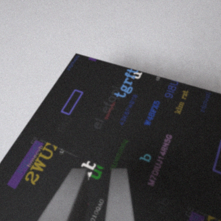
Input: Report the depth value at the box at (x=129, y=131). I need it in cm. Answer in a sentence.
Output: It's roughly 13.9 cm from the lens.
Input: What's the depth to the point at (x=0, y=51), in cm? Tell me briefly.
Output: 28.9 cm, roughly.
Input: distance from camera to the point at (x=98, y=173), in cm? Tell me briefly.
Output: Somewhere near 13.0 cm.
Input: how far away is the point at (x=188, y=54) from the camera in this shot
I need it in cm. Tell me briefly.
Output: Estimated at 23.2 cm.
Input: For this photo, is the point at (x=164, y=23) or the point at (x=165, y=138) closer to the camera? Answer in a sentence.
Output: The closer one is the point at (x=165, y=138).
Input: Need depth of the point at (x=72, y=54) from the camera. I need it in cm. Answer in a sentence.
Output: I'd say 26.3 cm.
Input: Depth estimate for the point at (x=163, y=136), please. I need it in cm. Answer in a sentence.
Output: I'd estimate 13.4 cm.
